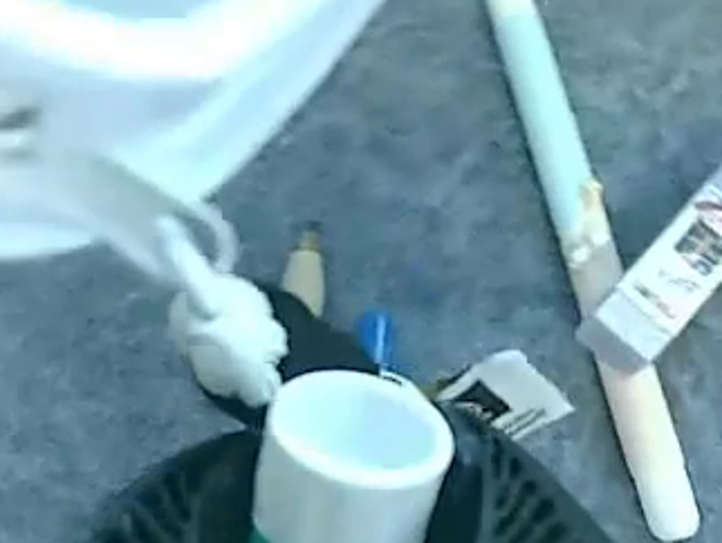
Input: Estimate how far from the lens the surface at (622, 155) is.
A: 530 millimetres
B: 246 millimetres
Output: B: 246 millimetres
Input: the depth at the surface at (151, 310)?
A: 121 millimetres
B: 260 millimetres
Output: B: 260 millimetres
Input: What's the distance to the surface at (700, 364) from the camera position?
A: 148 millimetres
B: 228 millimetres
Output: B: 228 millimetres
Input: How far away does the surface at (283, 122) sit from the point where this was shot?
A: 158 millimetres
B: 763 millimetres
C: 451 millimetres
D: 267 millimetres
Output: D: 267 millimetres
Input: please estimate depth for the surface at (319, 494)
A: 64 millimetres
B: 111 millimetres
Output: B: 111 millimetres
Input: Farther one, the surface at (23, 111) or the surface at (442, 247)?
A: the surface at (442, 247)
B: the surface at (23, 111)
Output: A: the surface at (442, 247)
